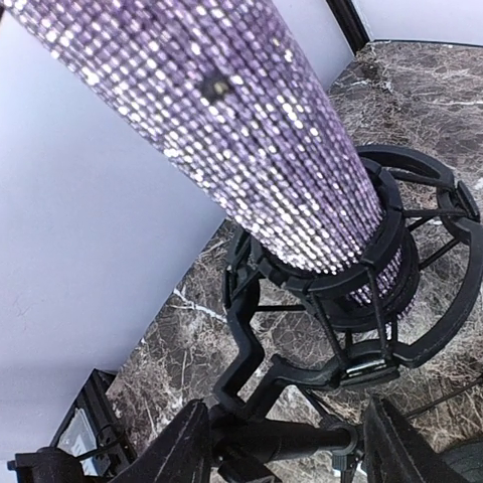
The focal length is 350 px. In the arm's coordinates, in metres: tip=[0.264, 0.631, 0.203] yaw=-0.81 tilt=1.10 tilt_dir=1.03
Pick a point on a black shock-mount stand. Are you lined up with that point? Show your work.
Black shock-mount stand: pixel (232, 438)
Spot straight below the gripper: (403, 428)
Error right in the picture ≈ -0.028 m
Error up in the picture ≈ -0.006 m
Picture right, in the arm's axes = (cos(yaw), sin(yaw)) = (cos(-0.81), sin(-0.81)) = (0.689, -0.724)
Picture up, in the arm's axes = (-sin(yaw), cos(yaw)) = (0.724, 0.689)
Move = error right × picture right + error up × picture up = -0.028 × (0.689, -0.724) + (-0.006) × (0.724, 0.689) = (-0.024, 0.016) m
Goal = tip + move = (0.264, 0.631) + (-0.024, 0.016) = (0.240, 0.647) m
Distance to move = √((-0.024)² + 0.016²) = 0.029 m
Lined up (within 0.02 m)? 0.029 ≥ 0.02, so no
